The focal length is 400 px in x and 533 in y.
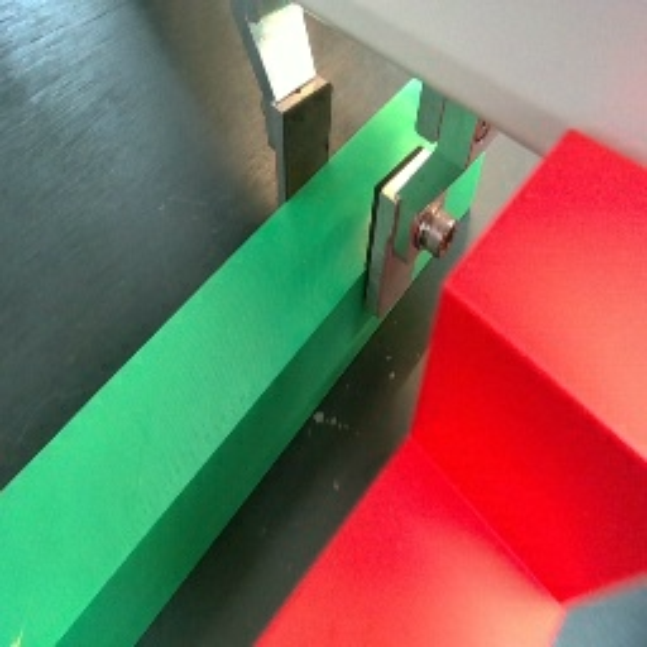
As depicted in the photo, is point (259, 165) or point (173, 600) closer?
point (173, 600)

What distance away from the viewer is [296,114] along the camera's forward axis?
5.44 inches

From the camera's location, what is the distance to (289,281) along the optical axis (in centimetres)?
13.2

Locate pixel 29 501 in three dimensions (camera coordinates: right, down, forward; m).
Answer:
(-0.075, 0.034, 0.103)

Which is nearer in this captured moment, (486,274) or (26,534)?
(486,274)

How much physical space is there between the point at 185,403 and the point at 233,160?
0.09 m

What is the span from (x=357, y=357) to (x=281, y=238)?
47 millimetres

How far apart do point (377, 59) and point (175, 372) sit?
0.16 m

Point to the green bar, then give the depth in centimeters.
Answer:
(203,405), 11.4 centimeters

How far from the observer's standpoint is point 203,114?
164 mm

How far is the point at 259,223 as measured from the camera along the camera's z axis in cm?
17.4

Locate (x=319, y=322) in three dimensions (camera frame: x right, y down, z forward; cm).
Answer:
(0.1, -0.1, 12.5)

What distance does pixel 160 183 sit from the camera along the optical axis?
156 mm

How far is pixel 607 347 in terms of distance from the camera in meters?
0.04

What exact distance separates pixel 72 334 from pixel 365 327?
108 mm

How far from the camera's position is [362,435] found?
5.68 inches

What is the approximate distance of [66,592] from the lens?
3.72 inches

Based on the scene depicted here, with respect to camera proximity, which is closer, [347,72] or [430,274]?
[430,274]
